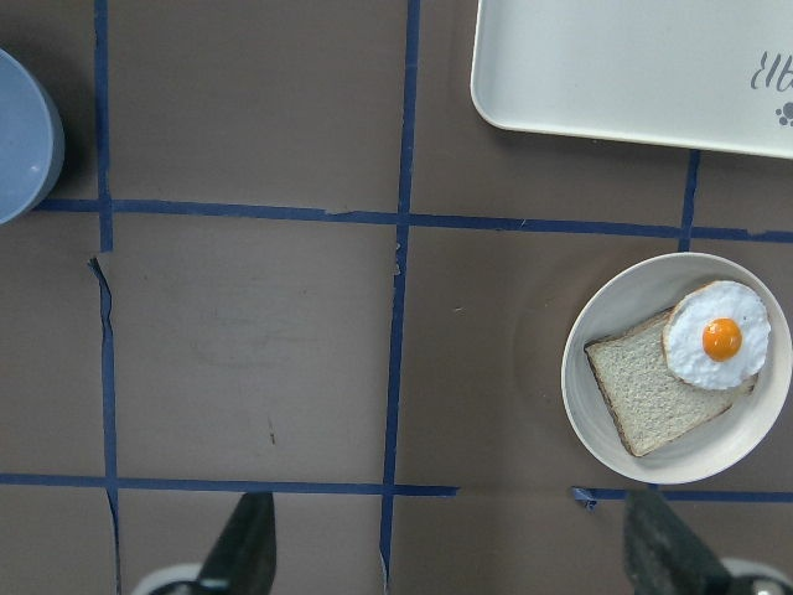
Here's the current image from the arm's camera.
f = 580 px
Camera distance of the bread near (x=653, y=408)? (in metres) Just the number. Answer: 0.489
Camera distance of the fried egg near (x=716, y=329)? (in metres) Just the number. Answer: 0.456
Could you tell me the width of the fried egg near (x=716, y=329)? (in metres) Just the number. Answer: 0.083
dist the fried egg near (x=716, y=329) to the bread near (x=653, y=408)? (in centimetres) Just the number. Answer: 8.4
